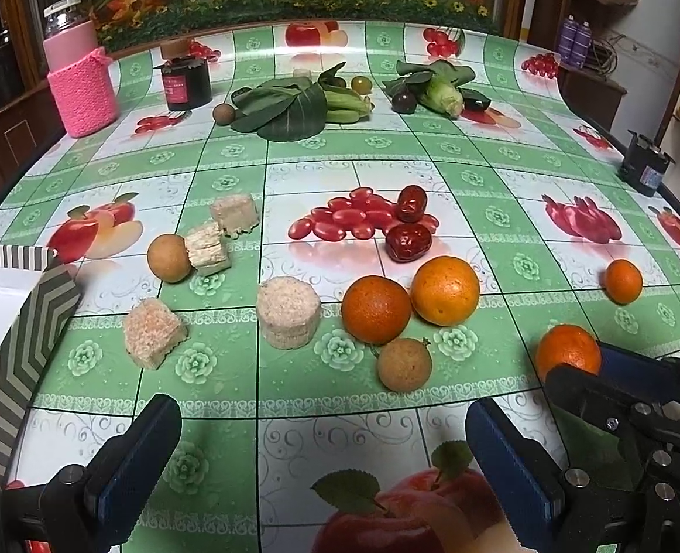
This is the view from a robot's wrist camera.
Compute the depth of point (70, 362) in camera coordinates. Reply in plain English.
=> Point (70, 362) sits about 5.9 inches away.
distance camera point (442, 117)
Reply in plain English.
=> 14.5 inches, roughly.
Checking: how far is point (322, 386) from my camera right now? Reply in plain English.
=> Approximately 6.0 inches.
